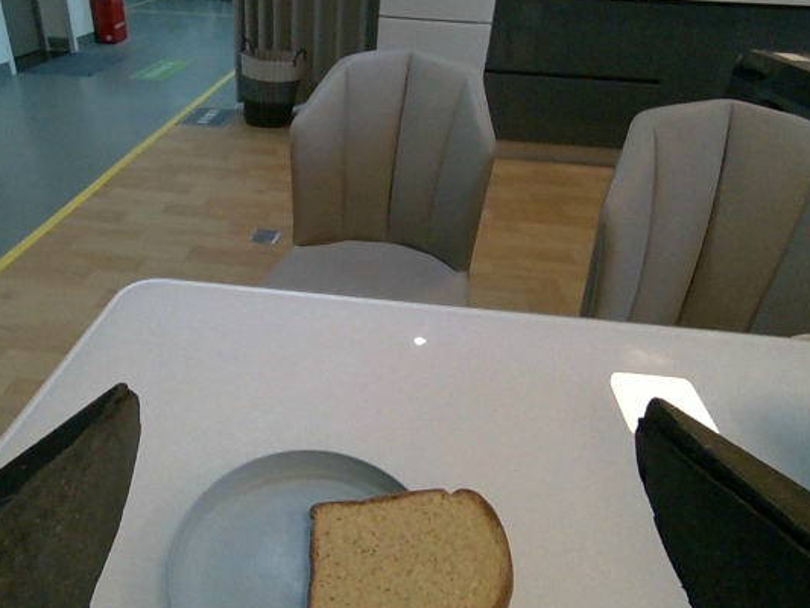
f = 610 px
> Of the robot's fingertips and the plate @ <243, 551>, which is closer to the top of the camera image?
the robot's fingertips
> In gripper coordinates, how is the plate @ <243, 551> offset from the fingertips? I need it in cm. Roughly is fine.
7 left, 33 down, 22 forward
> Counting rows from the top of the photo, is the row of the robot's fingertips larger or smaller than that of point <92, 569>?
smaller
